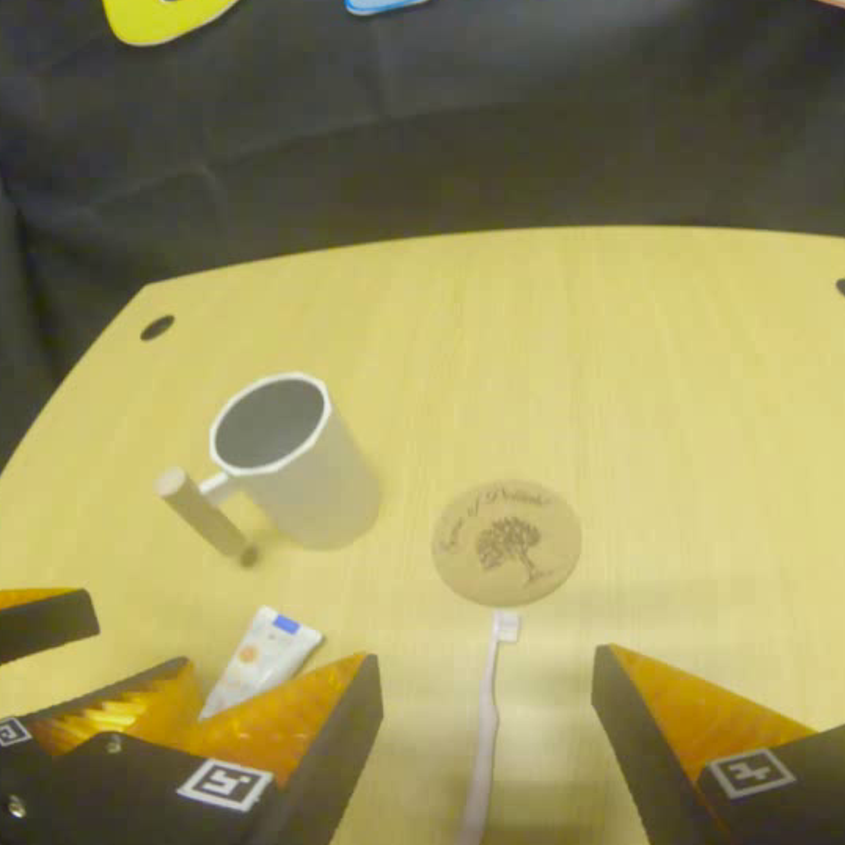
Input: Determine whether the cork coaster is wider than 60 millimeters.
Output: Yes.
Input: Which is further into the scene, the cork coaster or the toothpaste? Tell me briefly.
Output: It's the cork coaster.
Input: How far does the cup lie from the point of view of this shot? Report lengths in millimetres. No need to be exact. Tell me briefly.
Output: The depth is 284 millimeters.
